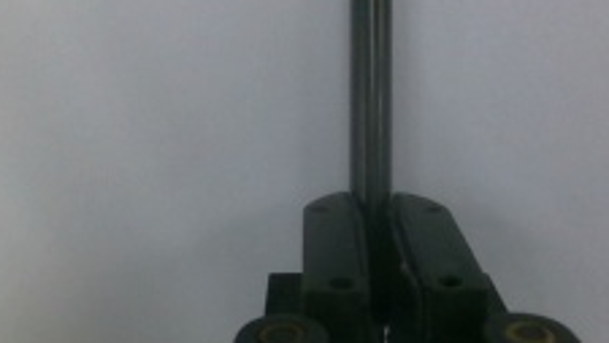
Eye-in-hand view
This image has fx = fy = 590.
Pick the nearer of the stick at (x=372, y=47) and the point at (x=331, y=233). The point at (x=331, y=233) is in front.
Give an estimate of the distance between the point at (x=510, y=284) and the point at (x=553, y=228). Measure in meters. Straight line: 0.013 meters.
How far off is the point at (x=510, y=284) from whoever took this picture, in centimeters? Roughly 10.4 centimeters.
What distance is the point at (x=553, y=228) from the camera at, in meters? About 0.104 meters from the camera.
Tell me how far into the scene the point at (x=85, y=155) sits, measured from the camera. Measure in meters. That's 0.118 meters.
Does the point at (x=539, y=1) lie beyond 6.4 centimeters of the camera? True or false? true
